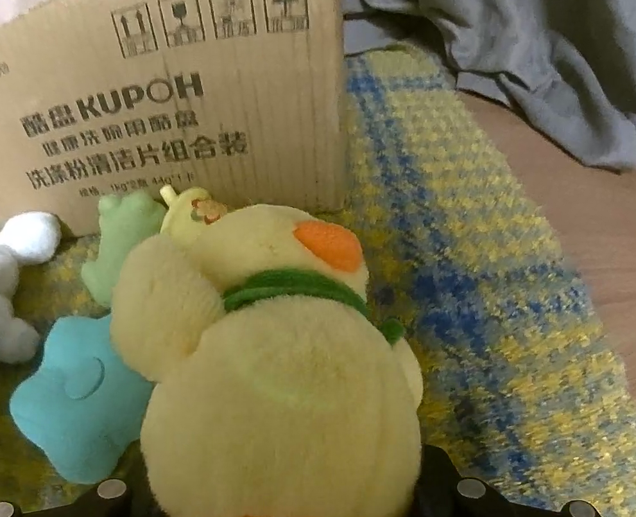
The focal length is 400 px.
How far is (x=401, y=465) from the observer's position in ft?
0.245

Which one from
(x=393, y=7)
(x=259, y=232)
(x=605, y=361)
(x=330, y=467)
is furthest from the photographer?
(x=393, y=7)

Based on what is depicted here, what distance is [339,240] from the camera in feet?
0.356

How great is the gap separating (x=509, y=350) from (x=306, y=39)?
0.530 ft

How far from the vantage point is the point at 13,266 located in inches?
7.20

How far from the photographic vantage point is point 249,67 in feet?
0.520

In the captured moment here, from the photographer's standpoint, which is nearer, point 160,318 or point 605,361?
point 160,318

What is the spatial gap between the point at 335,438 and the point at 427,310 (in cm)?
12.1

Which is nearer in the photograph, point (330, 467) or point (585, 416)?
point (330, 467)

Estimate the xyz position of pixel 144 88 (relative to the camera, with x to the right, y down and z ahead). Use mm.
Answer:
(-77, -81, 159)

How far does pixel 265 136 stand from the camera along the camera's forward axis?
0.186 meters

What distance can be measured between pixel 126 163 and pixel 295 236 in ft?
0.437

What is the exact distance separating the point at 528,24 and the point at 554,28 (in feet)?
0.133

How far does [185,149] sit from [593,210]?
27.9 centimetres

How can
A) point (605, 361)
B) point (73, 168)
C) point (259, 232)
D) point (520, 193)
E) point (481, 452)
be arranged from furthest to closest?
1. point (520, 193)
2. point (73, 168)
3. point (605, 361)
4. point (481, 452)
5. point (259, 232)

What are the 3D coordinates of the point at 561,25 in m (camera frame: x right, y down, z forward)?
(0.266, -0.261, 0.314)

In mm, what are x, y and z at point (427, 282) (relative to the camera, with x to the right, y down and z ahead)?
(54, 11, 191)

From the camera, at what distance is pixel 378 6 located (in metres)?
0.381

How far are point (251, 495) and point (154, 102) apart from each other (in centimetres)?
16.8

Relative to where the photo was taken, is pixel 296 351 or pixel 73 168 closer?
pixel 296 351

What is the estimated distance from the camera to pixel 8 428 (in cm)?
13.8

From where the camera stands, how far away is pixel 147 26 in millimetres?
137

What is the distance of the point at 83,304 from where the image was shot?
0.623ft
